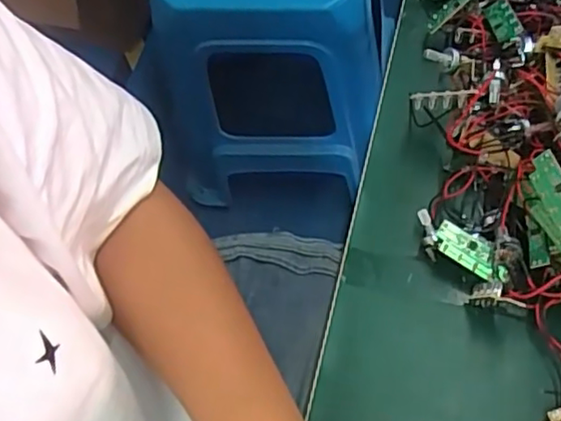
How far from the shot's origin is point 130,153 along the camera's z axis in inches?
15.27

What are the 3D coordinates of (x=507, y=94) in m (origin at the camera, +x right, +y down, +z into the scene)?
(0.139, -0.071, 0.368)

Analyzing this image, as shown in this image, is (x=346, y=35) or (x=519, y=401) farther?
(x=346, y=35)

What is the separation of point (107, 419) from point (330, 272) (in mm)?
269

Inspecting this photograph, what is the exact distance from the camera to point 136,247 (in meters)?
0.393

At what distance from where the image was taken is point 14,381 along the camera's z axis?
0.284 metres

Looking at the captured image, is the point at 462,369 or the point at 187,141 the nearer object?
the point at 462,369

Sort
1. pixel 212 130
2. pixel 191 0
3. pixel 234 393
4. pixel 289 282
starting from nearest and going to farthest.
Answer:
pixel 234 393, pixel 289 282, pixel 191 0, pixel 212 130

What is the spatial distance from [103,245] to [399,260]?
175 mm

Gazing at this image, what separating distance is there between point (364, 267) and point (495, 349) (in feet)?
0.295

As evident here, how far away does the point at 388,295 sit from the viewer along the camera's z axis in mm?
373

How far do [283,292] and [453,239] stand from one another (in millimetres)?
232

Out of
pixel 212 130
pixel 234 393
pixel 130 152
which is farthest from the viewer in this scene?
pixel 212 130

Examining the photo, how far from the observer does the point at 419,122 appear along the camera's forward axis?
0.403 metres

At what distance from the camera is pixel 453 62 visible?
38.1cm

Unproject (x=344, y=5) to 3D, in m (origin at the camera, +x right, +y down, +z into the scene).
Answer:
(0.086, -0.274, 0.831)

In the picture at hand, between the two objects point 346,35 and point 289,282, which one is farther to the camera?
point 346,35

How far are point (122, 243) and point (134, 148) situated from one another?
5.6 centimetres

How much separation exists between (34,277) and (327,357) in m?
0.158

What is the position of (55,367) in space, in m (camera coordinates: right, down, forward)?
(-0.098, 0.069, 0.308)

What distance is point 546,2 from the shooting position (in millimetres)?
406

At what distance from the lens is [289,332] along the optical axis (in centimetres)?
53.1

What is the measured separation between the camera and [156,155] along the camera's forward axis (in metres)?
0.410
